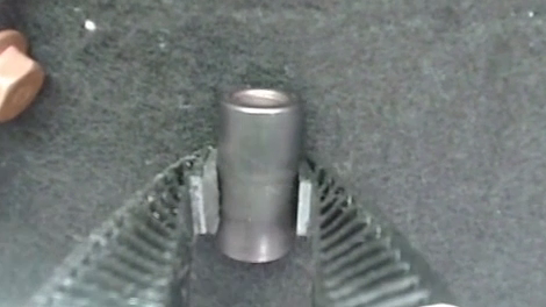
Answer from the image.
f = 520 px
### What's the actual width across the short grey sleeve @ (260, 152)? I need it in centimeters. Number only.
1.7

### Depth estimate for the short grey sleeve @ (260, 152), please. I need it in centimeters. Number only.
10.7

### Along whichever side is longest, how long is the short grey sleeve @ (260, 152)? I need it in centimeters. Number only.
3.8

